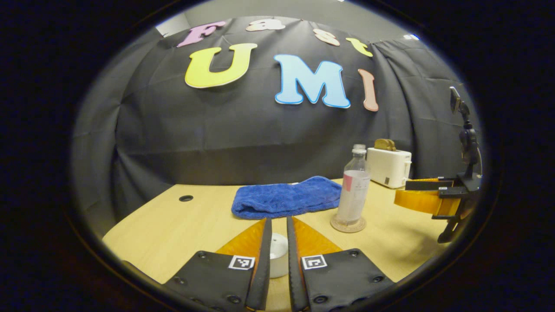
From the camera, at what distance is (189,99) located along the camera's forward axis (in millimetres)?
469

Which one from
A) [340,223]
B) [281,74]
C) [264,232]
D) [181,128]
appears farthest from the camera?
[281,74]

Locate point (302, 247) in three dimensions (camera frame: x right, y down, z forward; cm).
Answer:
(1.9, 7.3, 8.2)

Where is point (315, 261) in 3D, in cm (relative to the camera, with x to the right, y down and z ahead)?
(2.3, 6.8, 5.9)

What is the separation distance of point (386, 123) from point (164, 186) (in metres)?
1.337

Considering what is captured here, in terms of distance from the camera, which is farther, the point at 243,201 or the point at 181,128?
the point at 181,128

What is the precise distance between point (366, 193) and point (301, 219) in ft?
0.609

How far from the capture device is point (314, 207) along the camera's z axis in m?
0.373

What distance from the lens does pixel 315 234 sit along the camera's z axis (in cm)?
10.3

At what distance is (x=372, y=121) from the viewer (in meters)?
0.632

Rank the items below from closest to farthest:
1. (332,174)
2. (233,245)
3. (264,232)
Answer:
(233,245) < (264,232) < (332,174)

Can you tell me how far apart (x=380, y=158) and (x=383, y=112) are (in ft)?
1.306

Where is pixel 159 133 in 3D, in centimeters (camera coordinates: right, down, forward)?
(-54.7, -14.1, 46.0)

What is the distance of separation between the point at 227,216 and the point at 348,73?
0.947 meters

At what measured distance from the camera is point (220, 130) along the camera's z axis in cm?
53.4

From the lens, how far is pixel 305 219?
0.339m

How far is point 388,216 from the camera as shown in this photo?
270mm

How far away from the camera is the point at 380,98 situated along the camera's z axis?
0.603m

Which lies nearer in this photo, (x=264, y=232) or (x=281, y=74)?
(x=264, y=232)

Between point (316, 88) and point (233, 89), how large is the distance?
1.258ft

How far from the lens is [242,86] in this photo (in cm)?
51.5

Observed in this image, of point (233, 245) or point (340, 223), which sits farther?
point (340, 223)

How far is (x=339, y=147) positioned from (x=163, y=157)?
860 mm
